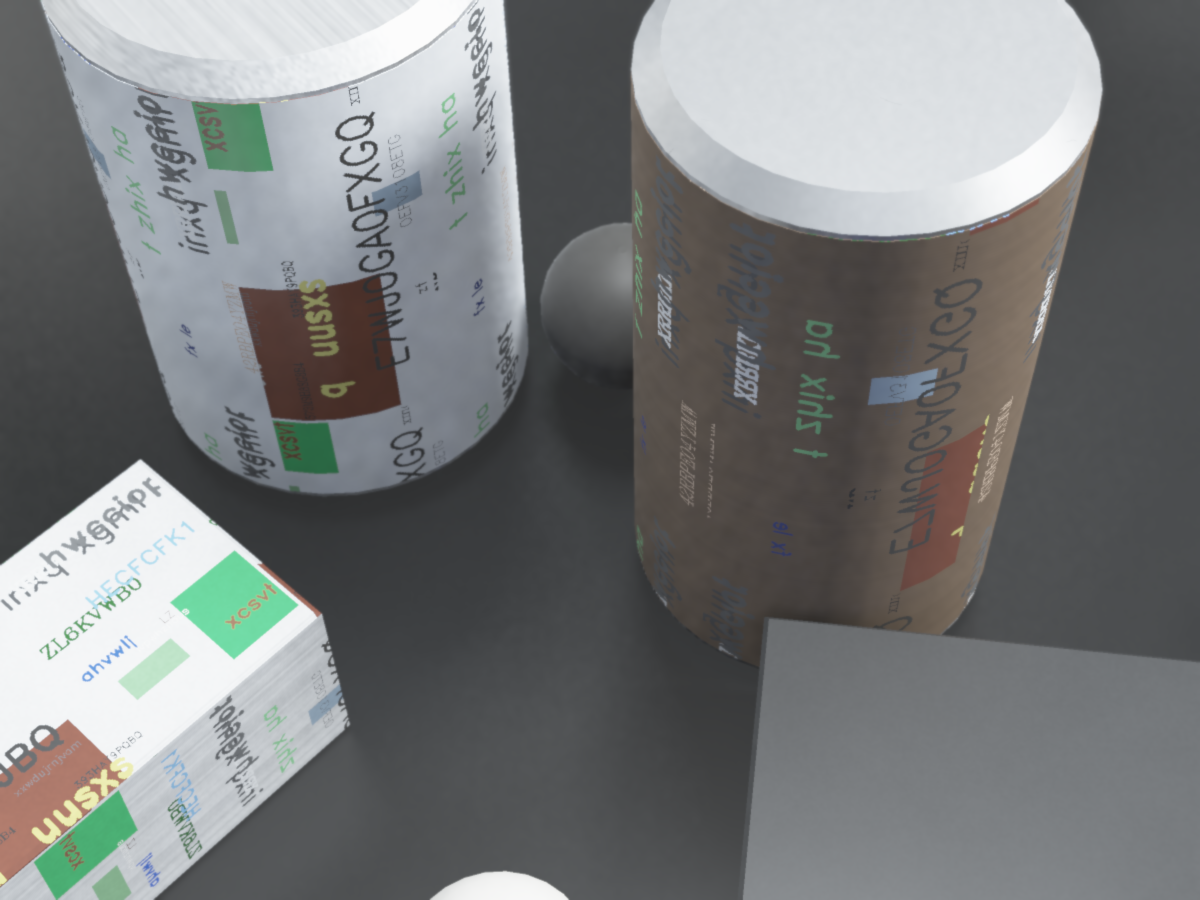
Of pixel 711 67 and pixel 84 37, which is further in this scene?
pixel 84 37

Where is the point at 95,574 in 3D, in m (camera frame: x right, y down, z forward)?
(-0.083, 0.021, 0.315)

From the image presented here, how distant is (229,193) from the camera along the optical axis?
30.2cm

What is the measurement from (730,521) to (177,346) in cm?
10.8

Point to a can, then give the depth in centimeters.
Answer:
(841, 296), 26.0 centimeters

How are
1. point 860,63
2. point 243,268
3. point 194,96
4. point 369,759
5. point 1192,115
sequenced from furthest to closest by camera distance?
point 1192,115 > point 369,759 > point 243,268 > point 194,96 > point 860,63

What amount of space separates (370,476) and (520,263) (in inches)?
1.96

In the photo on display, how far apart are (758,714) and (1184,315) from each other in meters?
0.15

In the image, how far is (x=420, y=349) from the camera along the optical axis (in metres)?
0.34

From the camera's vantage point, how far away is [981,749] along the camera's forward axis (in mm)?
307

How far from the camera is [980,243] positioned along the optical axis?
255 millimetres

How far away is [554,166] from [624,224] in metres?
0.06

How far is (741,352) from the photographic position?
27.6 cm

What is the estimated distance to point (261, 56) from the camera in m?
0.28

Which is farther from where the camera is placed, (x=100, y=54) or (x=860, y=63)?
(x=100, y=54)

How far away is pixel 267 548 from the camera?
36.5 centimetres

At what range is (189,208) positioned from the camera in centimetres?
30.7

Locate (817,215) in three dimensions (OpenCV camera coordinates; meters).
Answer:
(0.029, -0.031, 0.250)
